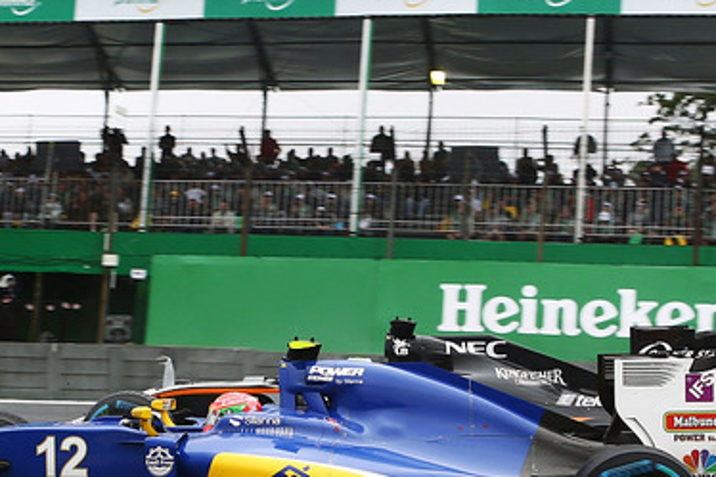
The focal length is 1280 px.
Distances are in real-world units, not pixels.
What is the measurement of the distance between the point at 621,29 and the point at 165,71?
919cm

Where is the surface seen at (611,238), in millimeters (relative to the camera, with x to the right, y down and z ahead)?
(3450, -8, 17653)

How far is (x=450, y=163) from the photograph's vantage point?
1923 cm

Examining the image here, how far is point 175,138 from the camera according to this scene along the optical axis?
20.4m

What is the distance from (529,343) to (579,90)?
9276 mm

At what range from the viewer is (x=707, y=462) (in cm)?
704

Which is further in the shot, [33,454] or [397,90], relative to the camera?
[397,90]

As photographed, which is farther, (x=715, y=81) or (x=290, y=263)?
(x=715, y=81)

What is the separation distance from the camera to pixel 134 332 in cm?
1794

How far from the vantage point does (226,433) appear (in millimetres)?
6785

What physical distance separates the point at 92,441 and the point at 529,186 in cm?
1187

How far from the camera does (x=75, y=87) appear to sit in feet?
87.0

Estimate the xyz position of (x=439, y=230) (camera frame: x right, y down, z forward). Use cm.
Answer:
(112, -11, 1778)

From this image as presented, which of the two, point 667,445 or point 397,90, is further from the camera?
point 397,90

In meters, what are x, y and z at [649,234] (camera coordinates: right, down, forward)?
(3.91, -0.06, 17.41)

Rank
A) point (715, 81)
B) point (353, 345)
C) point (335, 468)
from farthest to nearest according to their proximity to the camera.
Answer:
point (715, 81) → point (353, 345) → point (335, 468)

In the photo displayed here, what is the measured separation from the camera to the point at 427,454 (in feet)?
22.2

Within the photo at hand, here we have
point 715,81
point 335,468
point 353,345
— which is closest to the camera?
point 335,468

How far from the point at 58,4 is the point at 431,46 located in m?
6.64

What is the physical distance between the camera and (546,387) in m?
7.17

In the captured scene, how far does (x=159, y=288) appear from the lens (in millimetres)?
17506

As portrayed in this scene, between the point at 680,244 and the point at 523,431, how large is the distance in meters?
10.9

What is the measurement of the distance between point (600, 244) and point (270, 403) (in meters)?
10.3
